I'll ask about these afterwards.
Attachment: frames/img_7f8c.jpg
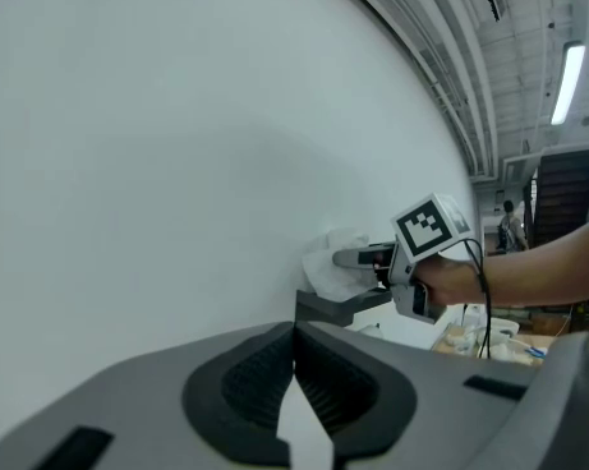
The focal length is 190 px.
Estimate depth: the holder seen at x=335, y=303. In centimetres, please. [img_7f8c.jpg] Approx. 25.7 centimeters.
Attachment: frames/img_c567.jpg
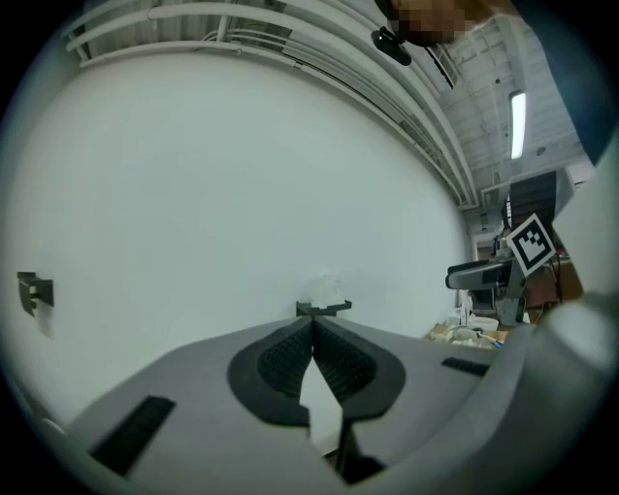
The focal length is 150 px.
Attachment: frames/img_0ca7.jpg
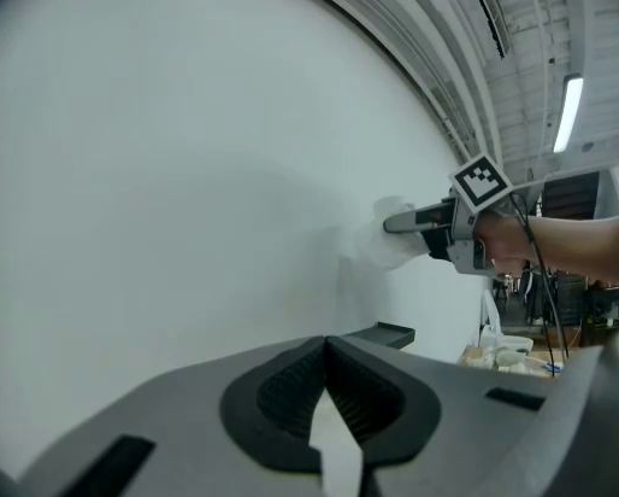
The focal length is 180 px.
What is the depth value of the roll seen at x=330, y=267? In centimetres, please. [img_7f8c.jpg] Approx. 32.5 centimeters.
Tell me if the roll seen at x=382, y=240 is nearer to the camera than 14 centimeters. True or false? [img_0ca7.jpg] False.
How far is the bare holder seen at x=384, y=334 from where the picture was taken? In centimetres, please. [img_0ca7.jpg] Approx. 28.5 centimeters.
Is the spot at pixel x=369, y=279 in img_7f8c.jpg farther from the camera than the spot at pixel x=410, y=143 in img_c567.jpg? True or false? False.
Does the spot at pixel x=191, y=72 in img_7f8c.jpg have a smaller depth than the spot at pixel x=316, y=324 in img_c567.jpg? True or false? False.
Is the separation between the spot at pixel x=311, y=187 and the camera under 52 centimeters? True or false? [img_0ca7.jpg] True.
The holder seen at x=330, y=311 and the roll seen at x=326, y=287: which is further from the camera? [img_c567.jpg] The roll.
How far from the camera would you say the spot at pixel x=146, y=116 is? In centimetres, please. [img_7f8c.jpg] Approx. 18.4 centimeters.
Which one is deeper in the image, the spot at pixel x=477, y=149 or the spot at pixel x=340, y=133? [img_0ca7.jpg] The spot at pixel x=477, y=149.
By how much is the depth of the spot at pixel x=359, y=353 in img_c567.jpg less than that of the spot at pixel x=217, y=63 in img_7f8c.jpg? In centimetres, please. 17.4 centimeters.
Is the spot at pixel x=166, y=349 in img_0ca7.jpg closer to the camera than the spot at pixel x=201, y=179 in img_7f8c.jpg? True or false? True.
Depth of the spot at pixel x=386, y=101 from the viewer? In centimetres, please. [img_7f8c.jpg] Approx. 58.2 centimeters.
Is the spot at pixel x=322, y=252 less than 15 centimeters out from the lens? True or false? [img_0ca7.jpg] False.
